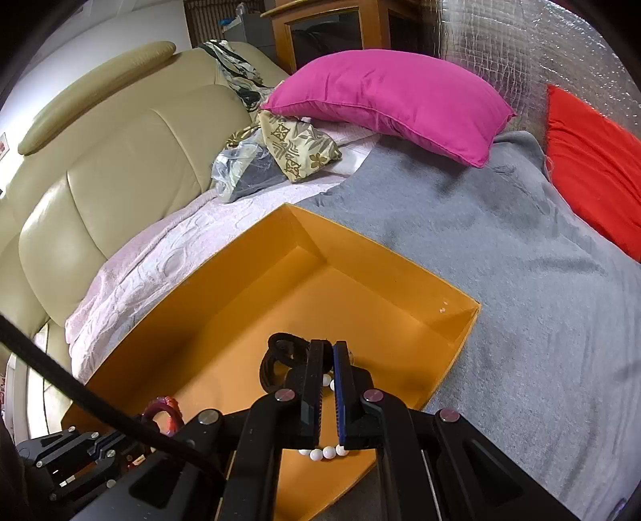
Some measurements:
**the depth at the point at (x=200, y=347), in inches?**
I'd say 8.4 in.

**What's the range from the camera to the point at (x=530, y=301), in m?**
That's 0.196 m.

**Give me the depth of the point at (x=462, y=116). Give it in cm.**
20.1 cm or so.

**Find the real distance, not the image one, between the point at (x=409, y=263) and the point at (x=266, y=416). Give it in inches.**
Somewhere around 5.4 in.

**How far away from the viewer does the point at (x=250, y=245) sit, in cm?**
About 22.9 cm from the camera.

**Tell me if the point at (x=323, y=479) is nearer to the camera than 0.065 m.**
nope

